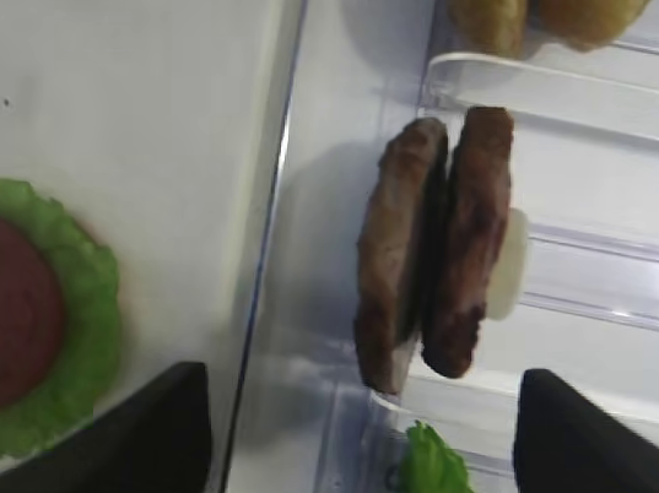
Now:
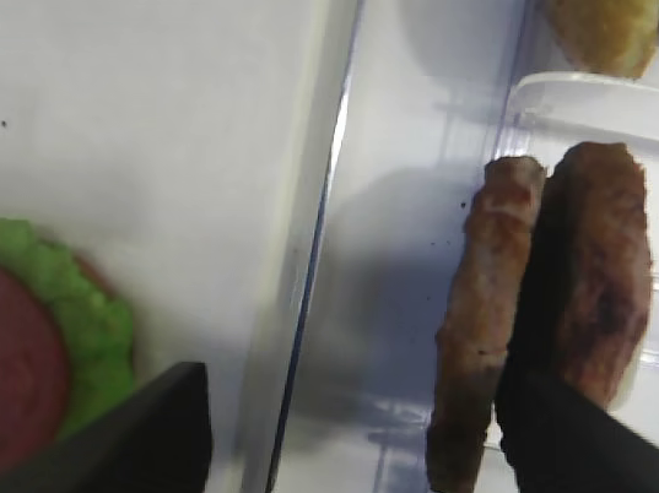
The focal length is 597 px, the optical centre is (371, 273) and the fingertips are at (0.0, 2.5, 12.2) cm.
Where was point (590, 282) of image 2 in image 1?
[467, 198]
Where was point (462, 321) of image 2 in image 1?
[373, 228]
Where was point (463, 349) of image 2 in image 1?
[375, 249]
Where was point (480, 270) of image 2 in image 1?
[387, 191]
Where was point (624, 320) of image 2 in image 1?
[489, 223]
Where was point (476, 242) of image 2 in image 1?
[386, 172]
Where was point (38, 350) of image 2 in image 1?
[37, 291]
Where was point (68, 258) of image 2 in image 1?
[62, 213]
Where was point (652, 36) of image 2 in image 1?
[515, 20]
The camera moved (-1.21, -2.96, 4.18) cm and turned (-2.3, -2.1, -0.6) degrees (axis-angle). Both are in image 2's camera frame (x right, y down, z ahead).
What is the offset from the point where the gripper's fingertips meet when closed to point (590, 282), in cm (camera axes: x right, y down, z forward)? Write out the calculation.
Same point in image 1: (467, 198)
Lens distortion: small
Corrected for the turn = (467, 198) rotated by (2.3, 2.1, 0.6) degrees = (491, 174)
Disparity in y = 174 - 282 = -108 px
Pixels from centre = 174 - 273 = -99 px
Depth = (focal length · move down - pixels from centre · move ahead) / disparity = (597 · (-2.96) - (-99) · 4.18) / (-108) = (-1767.12 - (-413.82)) / (-108) = -1353.3 / (-108) = 12.5 cm
Right of the camera = (x - centre x) · depth / focal length = (590 - 371) · 12.5 / 597 = 4.6 cm
Down from the camera = (y - centre y) · depth / focal length = (282 - 273) · 12.5 / 597 = 0.2 cm
From the fingertips = (right, down, depth) - fingertips = (4.6, 0.2, 12.5) - (0.0, 2.5, 12.2) = (4.6, -2.3, 0.3) cm
Between the fingers? no
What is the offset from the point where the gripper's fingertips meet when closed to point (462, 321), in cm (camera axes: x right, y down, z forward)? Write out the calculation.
Same point in image 1: (373, 228)
Lens distortion: small
Corrected for the turn = (373, 228) rotated by (2.3, 2.1, 0.6) degrees = (396, 204)
Disparity in y = 204 - 321 = -117 px
Pixels from centre = 204 - 273 = -69 px
Depth = (focal length · move down - pixels from centre · move ahead) / disparity = (597 · (-2.96) - (-69) · 4.18) / (-117) = (-1767.12 - (-288.42)) / (-117) = -1478.7 / (-117) = 12.6 cm
Right of the camera = (x - centre x) · depth / focal length = (462 - 371) · 12.6 / 597 = 1.9 cm
Down from the camera = (y - centre y) · depth / focal length = (321 - 273) · 12.6 / 597 = 1.0 cm
From the fingertips = (right, down, depth) - fingertips = (1.9, 1.0, 12.6) - (0.0, 2.5, 12.2) = (1.9, -1.5, 0.4) cm
Between the fingers? maybe
